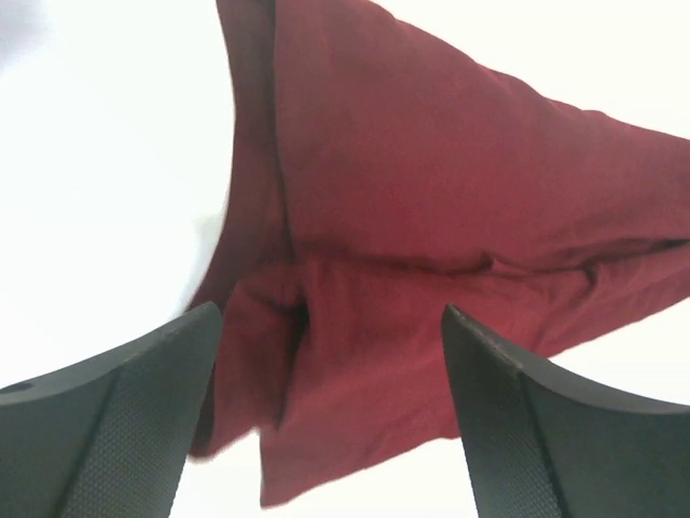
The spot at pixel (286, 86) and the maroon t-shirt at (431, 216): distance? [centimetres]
Approximately 10.4 centimetres.
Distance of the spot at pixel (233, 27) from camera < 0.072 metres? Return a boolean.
False
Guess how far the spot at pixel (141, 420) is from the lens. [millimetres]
About 93 millimetres from the camera.
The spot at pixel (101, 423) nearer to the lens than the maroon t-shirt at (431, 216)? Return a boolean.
True
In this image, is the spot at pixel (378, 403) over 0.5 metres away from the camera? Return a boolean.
False
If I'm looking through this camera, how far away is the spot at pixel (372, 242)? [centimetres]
Maybe 22.4 centimetres.
